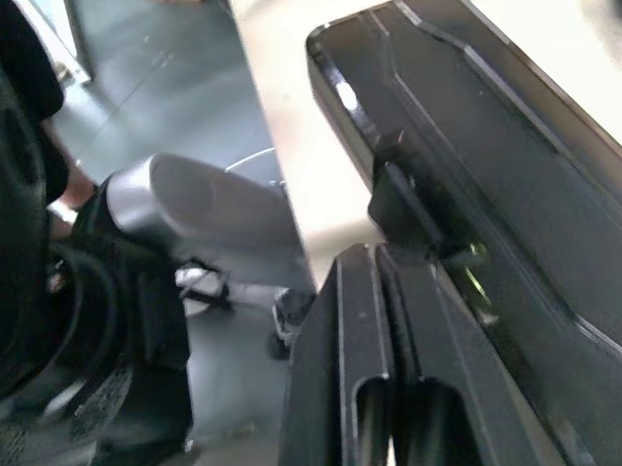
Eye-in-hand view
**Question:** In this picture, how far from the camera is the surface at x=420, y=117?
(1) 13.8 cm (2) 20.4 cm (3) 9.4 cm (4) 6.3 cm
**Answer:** (1) 13.8 cm

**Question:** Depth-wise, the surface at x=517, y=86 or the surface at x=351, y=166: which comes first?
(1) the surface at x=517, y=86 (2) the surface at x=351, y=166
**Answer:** (1) the surface at x=517, y=86

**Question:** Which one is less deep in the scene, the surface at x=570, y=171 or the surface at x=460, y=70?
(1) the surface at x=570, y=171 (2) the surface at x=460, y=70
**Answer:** (1) the surface at x=570, y=171

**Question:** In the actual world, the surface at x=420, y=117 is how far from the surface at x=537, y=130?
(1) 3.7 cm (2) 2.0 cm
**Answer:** (1) 3.7 cm

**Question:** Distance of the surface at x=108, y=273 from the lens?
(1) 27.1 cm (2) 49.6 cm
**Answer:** (1) 27.1 cm

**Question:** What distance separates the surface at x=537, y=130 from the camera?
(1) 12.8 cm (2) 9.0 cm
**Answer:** (1) 12.8 cm

